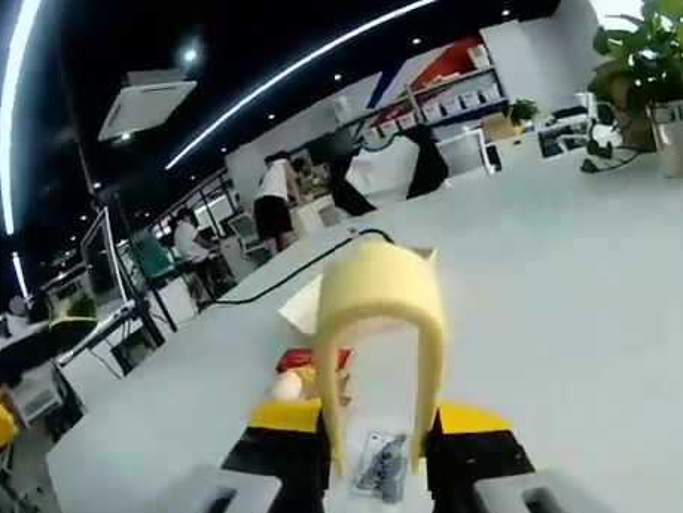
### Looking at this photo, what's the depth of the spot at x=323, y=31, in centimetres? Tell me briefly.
The z-distance from the camera to the spot at x=323, y=31 is 314.7 cm.

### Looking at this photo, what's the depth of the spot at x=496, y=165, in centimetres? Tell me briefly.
The z-distance from the camera to the spot at x=496, y=165 is 234.8 cm.

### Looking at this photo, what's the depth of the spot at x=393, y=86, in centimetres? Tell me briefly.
The z-distance from the camera to the spot at x=393, y=86 is 461.7 cm.

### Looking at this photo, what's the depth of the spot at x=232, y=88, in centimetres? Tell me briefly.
The z-distance from the camera to the spot at x=232, y=88 is 367.6 cm.

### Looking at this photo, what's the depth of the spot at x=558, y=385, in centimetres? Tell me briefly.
The z-distance from the camera to the spot at x=558, y=385 is 14.5 cm.

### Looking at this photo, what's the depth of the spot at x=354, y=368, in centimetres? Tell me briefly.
The z-distance from the camera to the spot at x=354, y=368 is 27.0 cm.

